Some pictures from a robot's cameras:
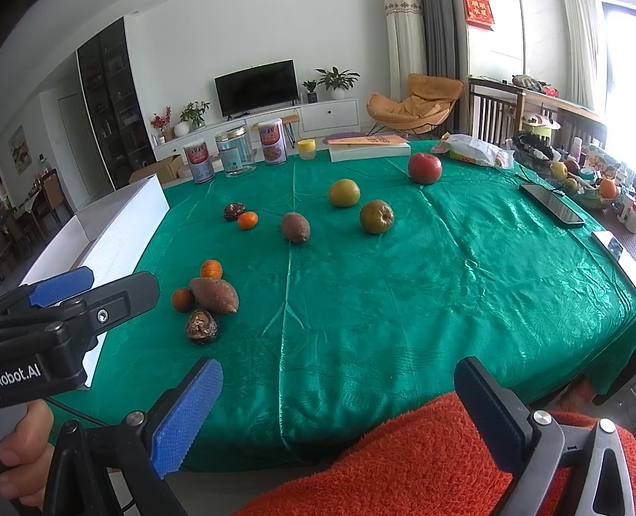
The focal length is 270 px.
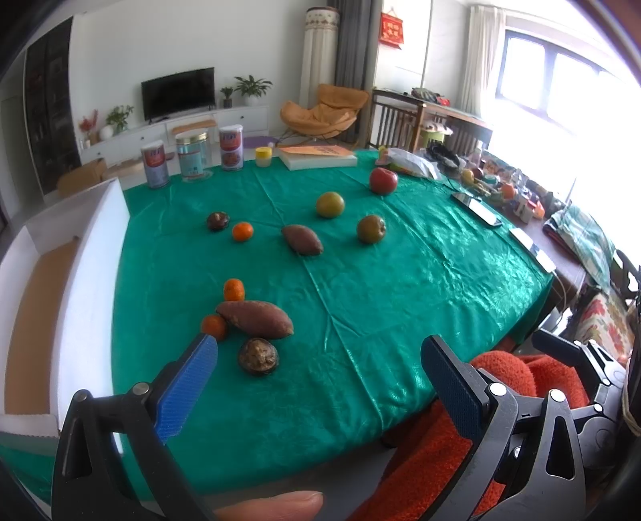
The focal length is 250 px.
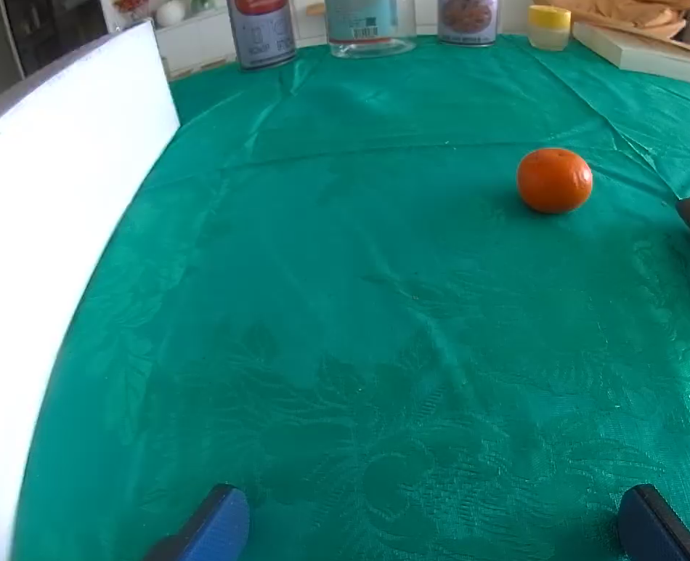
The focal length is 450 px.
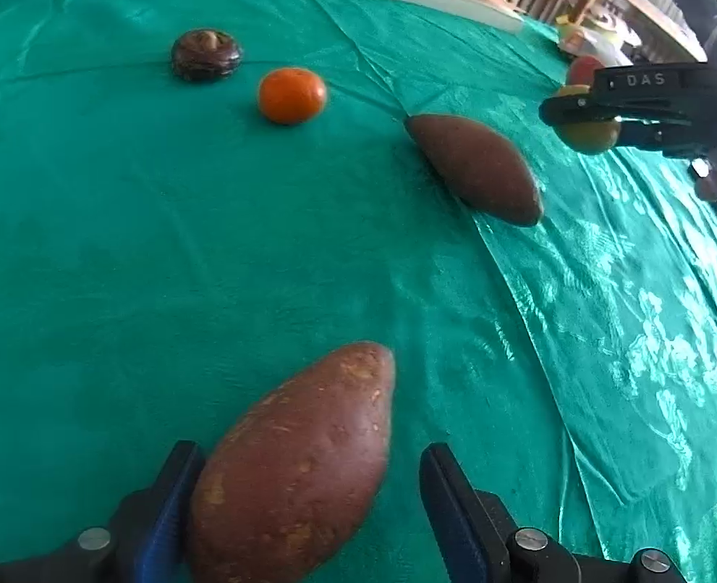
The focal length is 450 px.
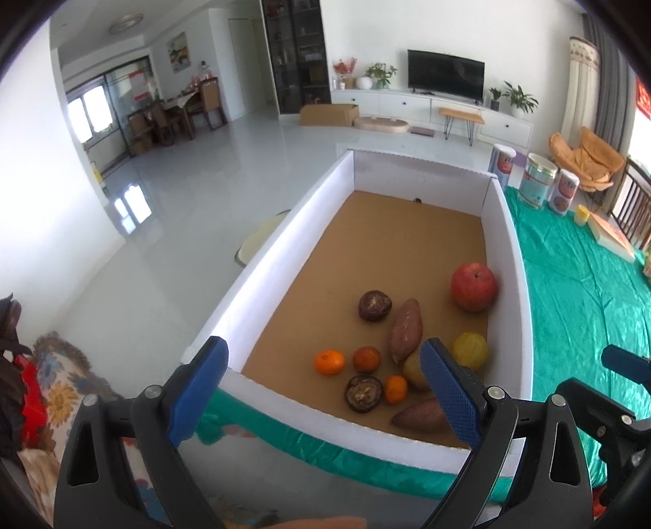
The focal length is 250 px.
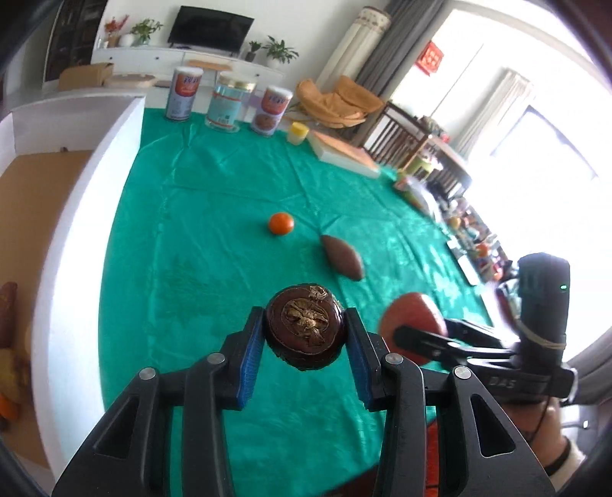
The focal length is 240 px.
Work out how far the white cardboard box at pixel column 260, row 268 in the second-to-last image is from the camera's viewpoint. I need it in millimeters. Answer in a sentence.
Its depth is about 277 mm.
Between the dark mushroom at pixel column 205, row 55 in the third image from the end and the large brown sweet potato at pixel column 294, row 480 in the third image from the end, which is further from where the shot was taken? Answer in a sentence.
I think the dark mushroom.
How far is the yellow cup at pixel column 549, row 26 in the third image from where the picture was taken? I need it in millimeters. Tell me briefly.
396 mm or so.
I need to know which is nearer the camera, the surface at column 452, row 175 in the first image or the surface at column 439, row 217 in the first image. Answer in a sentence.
That would be the surface at column 439, row 217 in the first image.
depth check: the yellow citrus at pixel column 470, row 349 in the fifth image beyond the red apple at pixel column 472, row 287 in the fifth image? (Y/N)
N.
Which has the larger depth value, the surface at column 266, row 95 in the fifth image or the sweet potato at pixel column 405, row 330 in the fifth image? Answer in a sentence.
The surface at column 266, row 95 in the fifth image is the more distant one.
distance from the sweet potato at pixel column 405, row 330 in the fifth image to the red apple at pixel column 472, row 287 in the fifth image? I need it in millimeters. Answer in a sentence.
My estimate is 111 mm.
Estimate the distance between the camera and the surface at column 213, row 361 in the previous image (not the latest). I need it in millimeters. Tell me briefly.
Depth: 90 mm.
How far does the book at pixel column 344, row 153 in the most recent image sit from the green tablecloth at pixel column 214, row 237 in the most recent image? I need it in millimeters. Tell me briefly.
Straight line: 469 mm.
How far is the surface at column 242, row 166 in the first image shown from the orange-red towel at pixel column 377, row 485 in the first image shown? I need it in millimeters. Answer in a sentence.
The distance is about 727 mm.
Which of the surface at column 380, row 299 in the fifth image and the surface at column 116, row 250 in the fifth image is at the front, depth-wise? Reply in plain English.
Closer: the surface at column 380, row 299 in the fifth image
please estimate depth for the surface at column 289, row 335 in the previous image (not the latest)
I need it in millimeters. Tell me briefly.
Around 319 mm.
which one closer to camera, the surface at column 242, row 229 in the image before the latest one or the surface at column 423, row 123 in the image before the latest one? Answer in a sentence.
It looks like the surface at column 242, row 229 in the image before the latest one is nearer.
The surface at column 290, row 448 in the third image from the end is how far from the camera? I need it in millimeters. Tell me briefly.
About 90 mm.
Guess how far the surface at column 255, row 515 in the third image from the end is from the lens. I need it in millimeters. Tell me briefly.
Roughly 81 mm from the viewpoint.
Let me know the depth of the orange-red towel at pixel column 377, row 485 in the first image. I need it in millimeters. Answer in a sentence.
It's roughly 119 mm from the lens.
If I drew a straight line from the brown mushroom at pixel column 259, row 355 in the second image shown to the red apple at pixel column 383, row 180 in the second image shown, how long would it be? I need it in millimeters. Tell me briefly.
Approximately 467 mm.
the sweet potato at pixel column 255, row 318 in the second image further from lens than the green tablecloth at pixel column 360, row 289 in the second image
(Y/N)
N.
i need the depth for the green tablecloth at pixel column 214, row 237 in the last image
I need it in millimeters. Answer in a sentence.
It's 283 mm away.
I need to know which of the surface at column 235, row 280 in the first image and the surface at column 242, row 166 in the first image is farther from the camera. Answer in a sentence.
It would be the surface at column 242, row 166 in the first image.
